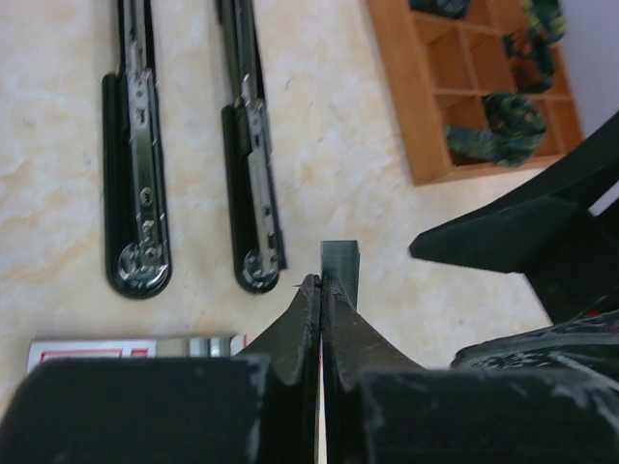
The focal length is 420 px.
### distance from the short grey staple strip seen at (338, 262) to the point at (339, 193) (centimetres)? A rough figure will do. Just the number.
26

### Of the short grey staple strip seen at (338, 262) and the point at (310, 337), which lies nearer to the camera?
point at (310, 337)

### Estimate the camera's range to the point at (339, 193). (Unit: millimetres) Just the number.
393

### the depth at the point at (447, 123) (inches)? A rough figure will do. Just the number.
19

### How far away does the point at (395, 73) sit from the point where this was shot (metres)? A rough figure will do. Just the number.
0.45

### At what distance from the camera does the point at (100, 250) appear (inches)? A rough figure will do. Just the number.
11

